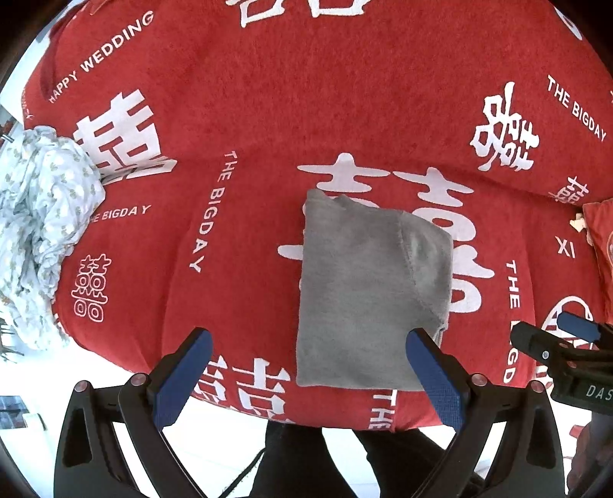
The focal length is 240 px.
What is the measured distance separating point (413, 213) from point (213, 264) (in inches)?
14.36

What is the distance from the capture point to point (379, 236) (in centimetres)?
33.2

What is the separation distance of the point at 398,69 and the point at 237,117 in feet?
0.938

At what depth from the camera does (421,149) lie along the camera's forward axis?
0.370 metres

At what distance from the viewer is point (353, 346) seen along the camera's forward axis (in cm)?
29.0

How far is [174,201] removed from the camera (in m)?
0.467

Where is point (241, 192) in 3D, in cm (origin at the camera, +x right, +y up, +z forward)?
(-13.0, 13.3, 44.5)

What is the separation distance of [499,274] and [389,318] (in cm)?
25.9

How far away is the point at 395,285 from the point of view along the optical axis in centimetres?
30.4

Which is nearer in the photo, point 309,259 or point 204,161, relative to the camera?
point 309,259

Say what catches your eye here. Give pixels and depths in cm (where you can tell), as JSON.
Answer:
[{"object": "red sofa seat", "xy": [238, 237], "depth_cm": 40.7}, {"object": "grey garment", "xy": [364, 291], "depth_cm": 30.6}, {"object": "red cushion", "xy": [601, 234]}, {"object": "crumpled white patterned cloth", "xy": [38, 230]}]

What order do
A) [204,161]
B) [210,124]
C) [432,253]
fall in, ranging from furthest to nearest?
[204,161] > [210,124] > [432,253]

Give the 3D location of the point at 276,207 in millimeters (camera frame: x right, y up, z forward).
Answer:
(-56, 94, 419)

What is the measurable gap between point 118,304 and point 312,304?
0.428 m

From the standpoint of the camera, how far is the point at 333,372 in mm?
289

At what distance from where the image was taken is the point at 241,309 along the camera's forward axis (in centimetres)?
36.3

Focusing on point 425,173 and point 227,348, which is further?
point 425,173

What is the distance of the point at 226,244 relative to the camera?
405mm
